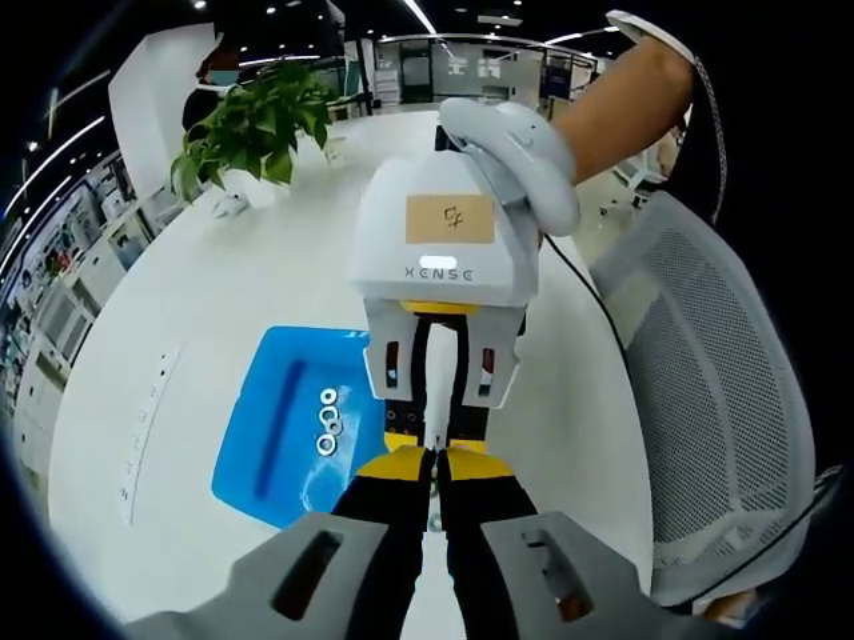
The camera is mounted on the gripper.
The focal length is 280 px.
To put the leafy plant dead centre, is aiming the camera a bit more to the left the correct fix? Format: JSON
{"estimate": "yes"}

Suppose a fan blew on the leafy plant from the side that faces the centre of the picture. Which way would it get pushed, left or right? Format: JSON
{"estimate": "left"}

